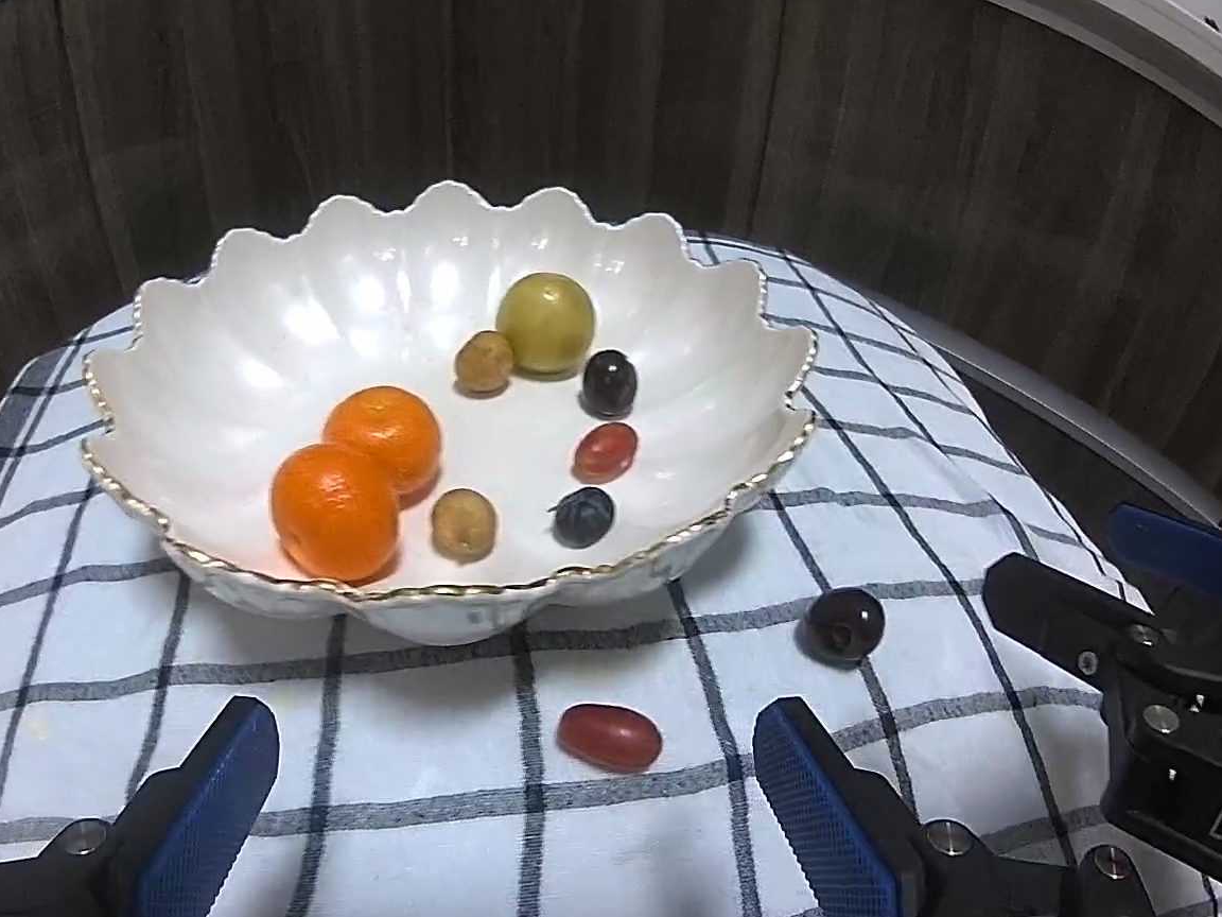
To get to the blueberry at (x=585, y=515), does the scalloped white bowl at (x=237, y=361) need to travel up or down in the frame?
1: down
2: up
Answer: 1
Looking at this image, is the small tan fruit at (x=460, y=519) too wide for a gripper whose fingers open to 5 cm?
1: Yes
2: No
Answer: 2
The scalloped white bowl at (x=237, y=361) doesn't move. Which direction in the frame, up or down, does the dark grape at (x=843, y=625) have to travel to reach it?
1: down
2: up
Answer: 2
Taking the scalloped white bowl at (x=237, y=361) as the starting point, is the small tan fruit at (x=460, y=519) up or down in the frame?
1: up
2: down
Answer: 2
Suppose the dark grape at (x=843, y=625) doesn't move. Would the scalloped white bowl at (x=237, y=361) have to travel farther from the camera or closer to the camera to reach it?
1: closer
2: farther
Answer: 1
